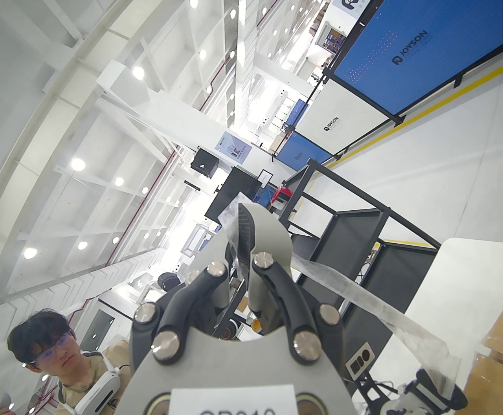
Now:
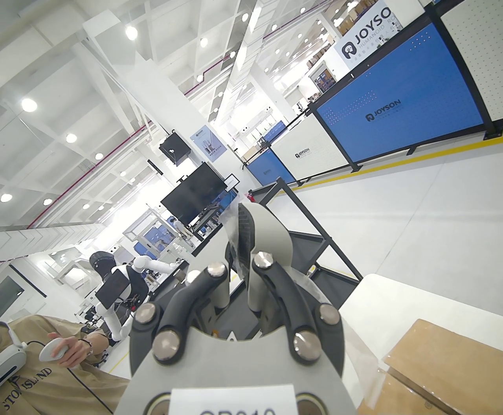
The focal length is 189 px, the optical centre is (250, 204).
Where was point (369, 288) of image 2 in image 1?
[451, 255]
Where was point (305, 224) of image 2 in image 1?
[355, 200]
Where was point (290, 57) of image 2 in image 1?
[290, 32]
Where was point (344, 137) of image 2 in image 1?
[374, 92]
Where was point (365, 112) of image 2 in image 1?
[390, 57]
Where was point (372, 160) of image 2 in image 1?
[415, 106]
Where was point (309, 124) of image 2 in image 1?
[330, 91]
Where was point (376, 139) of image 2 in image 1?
[412, 82]
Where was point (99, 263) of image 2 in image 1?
[166, 283]
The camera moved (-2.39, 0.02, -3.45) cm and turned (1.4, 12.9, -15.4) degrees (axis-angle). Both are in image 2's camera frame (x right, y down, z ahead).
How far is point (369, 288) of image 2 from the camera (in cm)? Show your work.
Match in image 1: (451, 255)
Lens distortion: too large to triangulate
Depth by eye ≈ 65.2 cm
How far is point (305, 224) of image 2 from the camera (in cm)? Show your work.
Match in image 1: (355, 200)
Lens distortion: small
Without the rotation = (355, 200) rotated by (-1.4, -12.9, 15.4) degrees = (302, 225)
Parallax in x = 302 − 305 = -3 px, too small to triangulate
Depth by eye ≈ 240.2 cm
